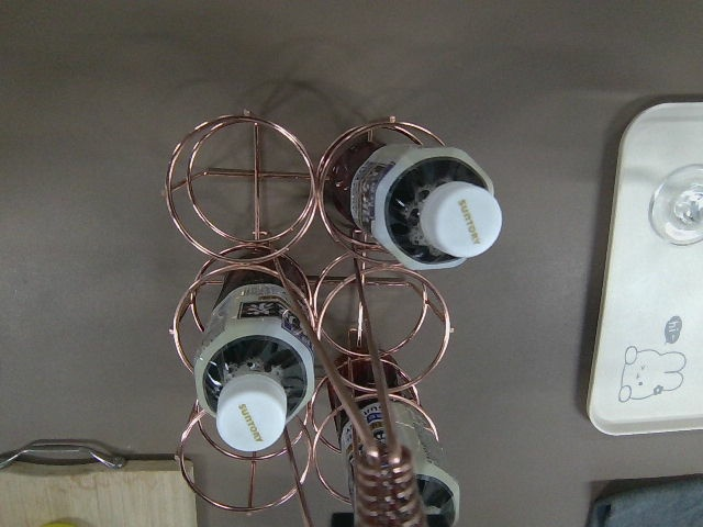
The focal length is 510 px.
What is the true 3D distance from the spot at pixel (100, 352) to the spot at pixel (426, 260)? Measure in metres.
0.322
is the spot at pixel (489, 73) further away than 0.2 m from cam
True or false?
True.
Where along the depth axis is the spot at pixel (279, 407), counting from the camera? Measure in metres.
0.232
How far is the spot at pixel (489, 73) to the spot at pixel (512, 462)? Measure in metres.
0.365
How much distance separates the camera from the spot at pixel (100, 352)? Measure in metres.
0.440
